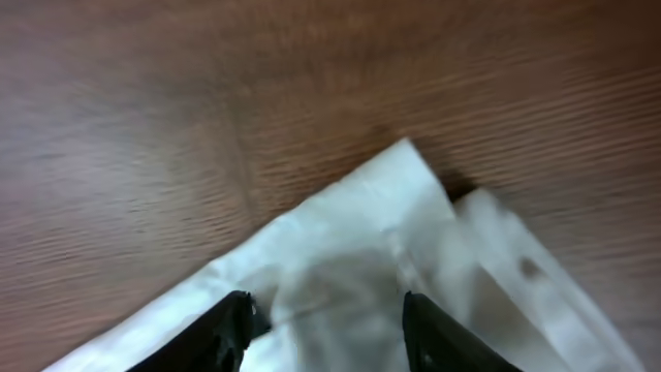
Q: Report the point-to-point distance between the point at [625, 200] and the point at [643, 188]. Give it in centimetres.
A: About 0.6 cm
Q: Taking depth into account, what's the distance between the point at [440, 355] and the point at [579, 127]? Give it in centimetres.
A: About 8.3 cm
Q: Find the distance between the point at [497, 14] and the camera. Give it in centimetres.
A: About 9.9 cm
